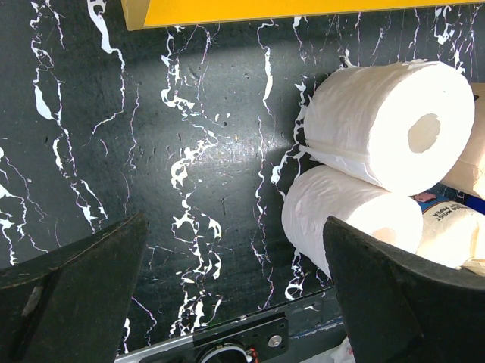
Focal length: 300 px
0.05m of clearance, enough for the white roll at (389, 125)? (Y/N) N
Camera-wise, the cream-wrapped roll at (323, 192) or the white roll at (389, 125), which is closer? The white roll
What is the longest dimension of the white roll at (389, 125)? Around 0.141m
